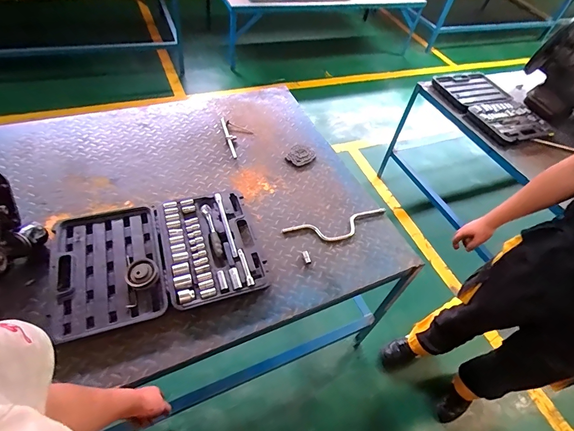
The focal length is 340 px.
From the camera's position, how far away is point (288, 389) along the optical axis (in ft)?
4.414

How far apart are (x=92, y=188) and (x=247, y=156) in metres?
0.525

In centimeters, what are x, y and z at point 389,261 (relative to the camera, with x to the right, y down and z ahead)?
(31.3, 14.1, 104.3)

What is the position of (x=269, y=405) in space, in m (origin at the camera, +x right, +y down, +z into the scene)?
(-0.065, 0.725, 1.304)

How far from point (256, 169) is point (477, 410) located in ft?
4.214

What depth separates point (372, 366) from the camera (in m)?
1.458

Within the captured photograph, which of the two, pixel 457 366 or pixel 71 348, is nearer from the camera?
pixel 71 348

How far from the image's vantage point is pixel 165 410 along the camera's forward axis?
673 mm

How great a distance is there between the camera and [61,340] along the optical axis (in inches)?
30.84

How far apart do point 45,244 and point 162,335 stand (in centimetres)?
43.4

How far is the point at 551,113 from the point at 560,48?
0.982ft

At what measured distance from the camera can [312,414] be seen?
131.4 cm

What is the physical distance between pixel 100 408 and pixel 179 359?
11.54 inches

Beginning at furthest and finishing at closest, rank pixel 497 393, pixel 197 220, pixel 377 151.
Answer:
pixel 377 151
pixel 497 393
pixel 197 220

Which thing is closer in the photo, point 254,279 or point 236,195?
point 254,279

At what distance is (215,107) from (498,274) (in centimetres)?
121.1

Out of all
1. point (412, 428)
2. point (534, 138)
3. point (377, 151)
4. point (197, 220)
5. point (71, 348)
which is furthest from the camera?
point (377, 151)

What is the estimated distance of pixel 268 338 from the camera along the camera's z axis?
1.334m

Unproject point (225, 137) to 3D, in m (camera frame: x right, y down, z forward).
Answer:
(-0.241, -0.302, 1.324)

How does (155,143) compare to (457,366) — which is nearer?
(155,143)

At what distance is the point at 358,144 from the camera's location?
2469 millimetres

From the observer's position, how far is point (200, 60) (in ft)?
8.607

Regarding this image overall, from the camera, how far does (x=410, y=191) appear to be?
2.082 m
